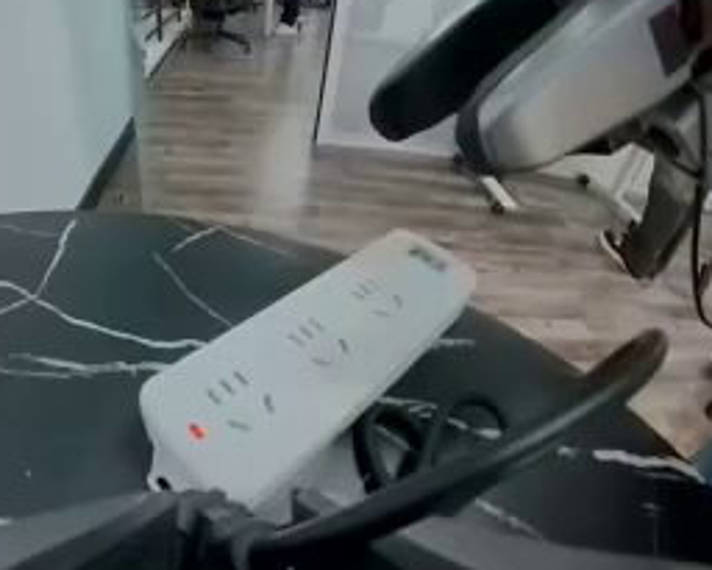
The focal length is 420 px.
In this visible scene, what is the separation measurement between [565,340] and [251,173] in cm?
139.6

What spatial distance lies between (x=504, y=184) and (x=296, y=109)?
1311 mm

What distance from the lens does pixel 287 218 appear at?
1573 millimetres

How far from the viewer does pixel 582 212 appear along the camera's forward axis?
2.33 meters

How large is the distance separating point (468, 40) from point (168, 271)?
0.19 metres

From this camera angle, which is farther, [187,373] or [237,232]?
[237,232]

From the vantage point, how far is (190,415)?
0.412 feet

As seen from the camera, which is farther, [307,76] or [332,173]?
[307,76]

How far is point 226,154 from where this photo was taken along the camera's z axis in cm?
188.5

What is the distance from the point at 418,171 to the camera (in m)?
2.19

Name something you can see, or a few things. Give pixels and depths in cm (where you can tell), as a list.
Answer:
- white power strip (304, 357): 15.7 cm
- black plug (215, 540)

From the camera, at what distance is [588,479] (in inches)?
7.27

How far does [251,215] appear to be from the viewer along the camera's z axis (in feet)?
5.01

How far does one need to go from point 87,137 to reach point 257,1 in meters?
3.39

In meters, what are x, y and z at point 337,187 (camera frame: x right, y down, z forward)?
(-0.071, -0.429, 1.845)

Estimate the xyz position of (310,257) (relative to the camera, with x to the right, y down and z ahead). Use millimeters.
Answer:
(-27, -17, 252)

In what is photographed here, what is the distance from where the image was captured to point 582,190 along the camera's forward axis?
102.78 inches

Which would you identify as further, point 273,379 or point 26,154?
point 26,154
